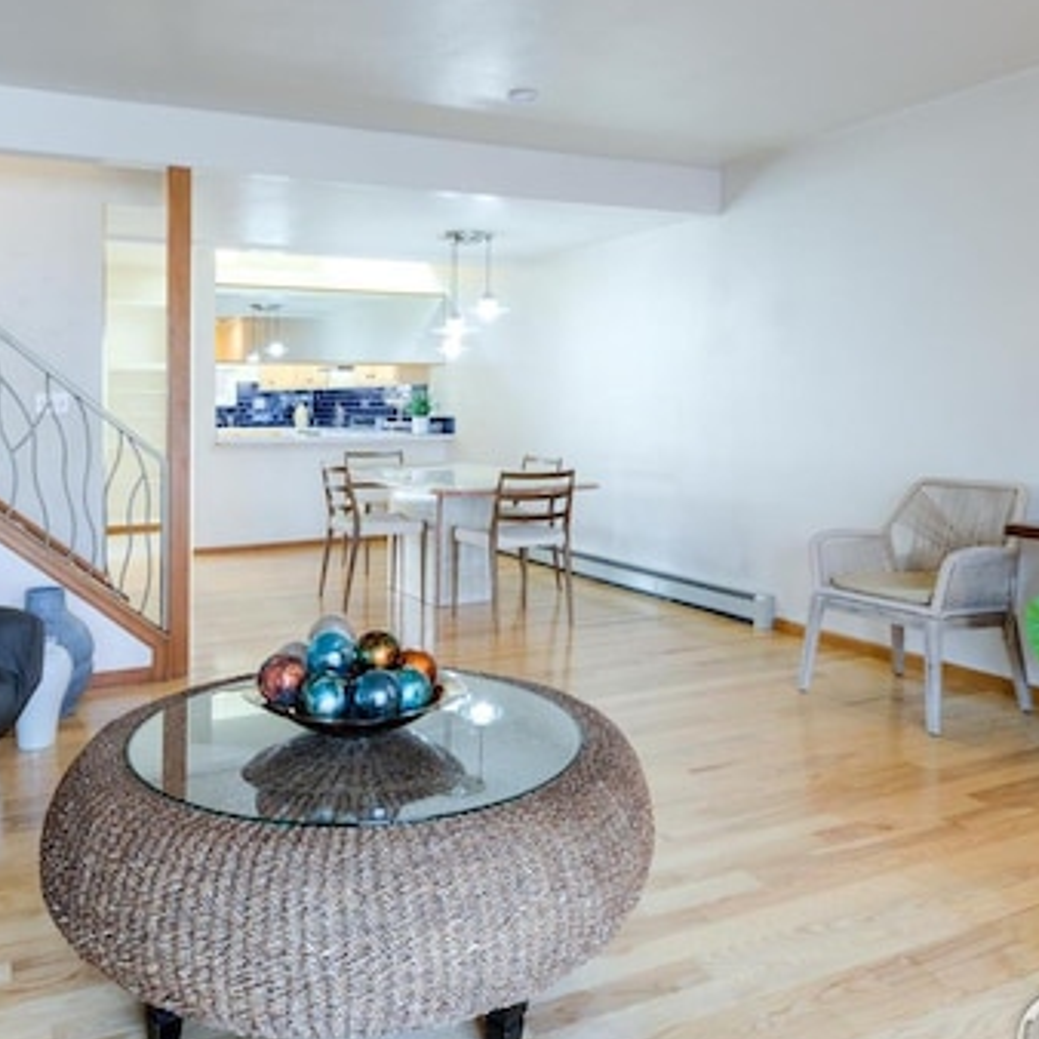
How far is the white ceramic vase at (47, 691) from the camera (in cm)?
333.9
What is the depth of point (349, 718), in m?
1.888
